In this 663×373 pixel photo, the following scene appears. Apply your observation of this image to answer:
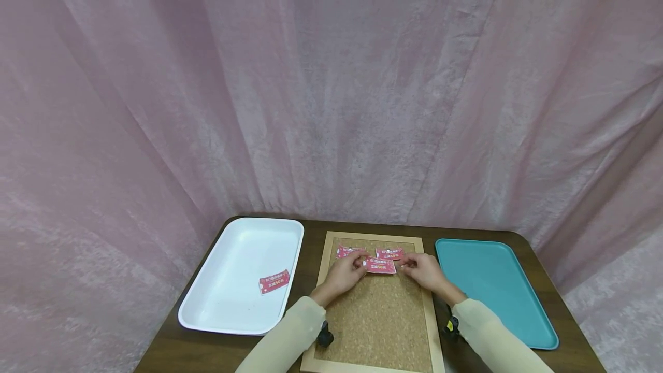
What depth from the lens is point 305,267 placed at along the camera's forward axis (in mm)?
780

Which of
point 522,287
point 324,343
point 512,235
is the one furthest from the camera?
point 512,235

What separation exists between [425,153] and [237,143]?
0.489 metres

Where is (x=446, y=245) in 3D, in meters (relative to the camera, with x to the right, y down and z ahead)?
(0.345, 0.207, 0.772)

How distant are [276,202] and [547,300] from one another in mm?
804

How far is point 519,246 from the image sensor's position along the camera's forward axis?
0.760 m

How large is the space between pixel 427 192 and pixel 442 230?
20.2cm

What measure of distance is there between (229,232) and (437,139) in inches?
25.69

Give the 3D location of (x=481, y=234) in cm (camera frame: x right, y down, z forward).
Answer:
(48.8, 18.2, 83.3)

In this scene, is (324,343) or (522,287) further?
(522,287)

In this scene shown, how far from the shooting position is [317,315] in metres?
0.511

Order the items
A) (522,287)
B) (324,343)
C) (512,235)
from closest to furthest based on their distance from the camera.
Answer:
(324,343) < (522,287) < (512,235)

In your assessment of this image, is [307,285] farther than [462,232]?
No

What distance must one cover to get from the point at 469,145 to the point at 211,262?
749mm

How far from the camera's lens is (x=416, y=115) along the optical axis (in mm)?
546

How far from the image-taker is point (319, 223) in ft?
3.063

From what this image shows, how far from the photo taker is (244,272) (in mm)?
699

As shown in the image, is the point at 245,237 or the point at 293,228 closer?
the point at 245,237

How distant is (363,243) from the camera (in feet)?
2.572

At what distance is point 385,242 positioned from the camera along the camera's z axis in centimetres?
78.5

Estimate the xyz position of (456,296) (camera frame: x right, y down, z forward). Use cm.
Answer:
(25.7, 25.9, 52.6)

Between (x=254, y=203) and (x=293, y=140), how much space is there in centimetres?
34.1

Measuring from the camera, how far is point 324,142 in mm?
632
